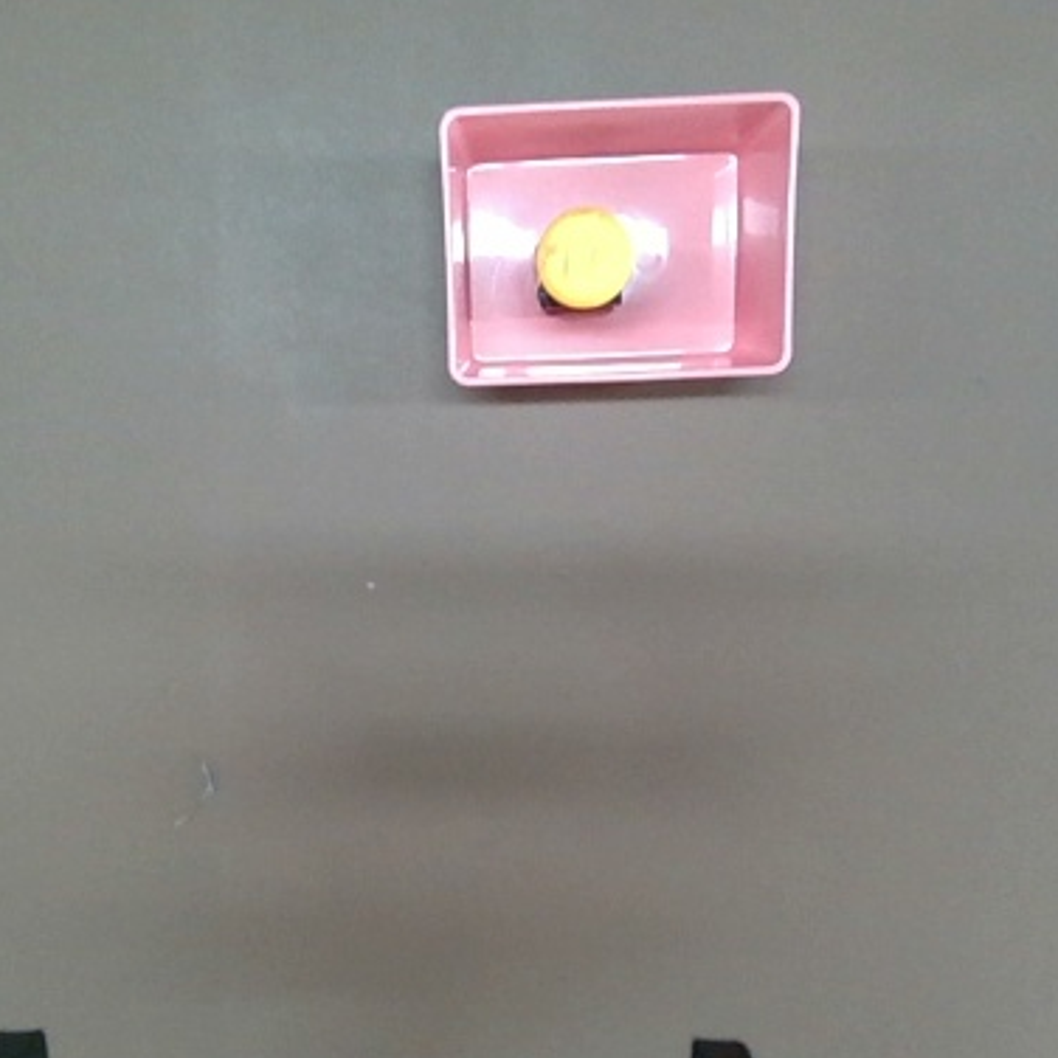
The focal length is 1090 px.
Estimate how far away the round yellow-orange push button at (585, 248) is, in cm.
41.8
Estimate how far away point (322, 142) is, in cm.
50.0
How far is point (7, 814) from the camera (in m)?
0.592
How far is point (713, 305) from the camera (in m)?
0.514
